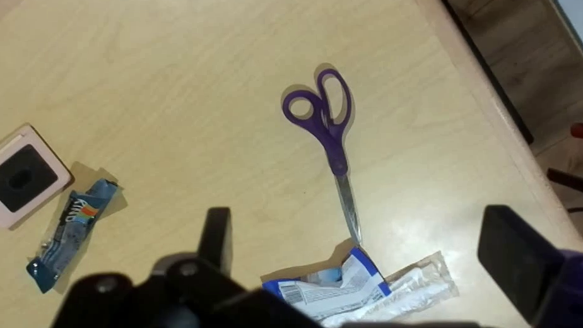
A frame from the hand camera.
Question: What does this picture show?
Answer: It shows a light wood-grain table holding purple-handled scissors, some wrappers and a pale pink and black object, with dark gripper parts in the foreground.

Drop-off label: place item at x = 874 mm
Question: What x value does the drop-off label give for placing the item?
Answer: The label gives an x value of 874 mm.

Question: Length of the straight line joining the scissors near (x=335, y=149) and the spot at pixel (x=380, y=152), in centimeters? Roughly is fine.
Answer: 5cm

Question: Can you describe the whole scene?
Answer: A pair of purple-handled scissors lies on a light wood-grain tabletop, with crumpled wrappers near the bottom and on the left. A pale pink and black object sits at the left edge. Dark gripper parts show along the bottom and right, and a wooden floor is visible in the upper right corner.

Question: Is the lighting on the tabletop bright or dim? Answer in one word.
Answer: Bright

